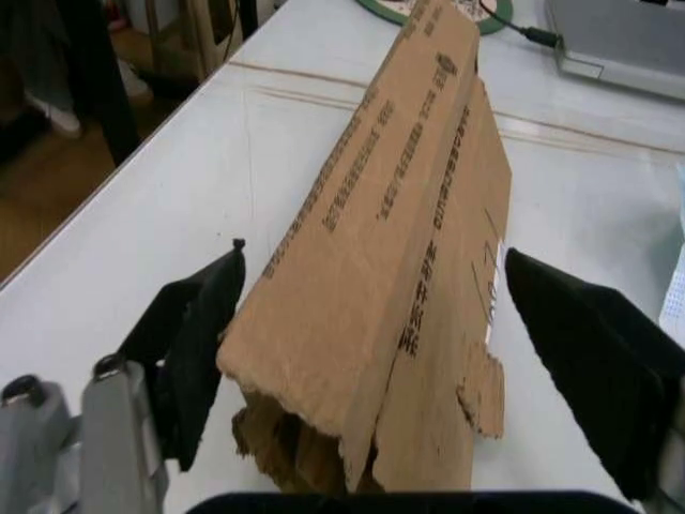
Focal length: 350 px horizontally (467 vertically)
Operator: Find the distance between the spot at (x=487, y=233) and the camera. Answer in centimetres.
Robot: 18.7 centimetres.
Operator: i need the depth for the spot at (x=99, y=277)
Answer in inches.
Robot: 7.2 inches.
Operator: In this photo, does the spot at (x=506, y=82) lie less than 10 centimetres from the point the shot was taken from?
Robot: No.
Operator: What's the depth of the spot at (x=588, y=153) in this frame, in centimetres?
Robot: 27.8 centimetres.
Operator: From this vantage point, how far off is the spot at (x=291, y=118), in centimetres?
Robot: 27.7 centimetres.
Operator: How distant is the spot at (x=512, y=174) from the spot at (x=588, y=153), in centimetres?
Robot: 9.3 centimetres.
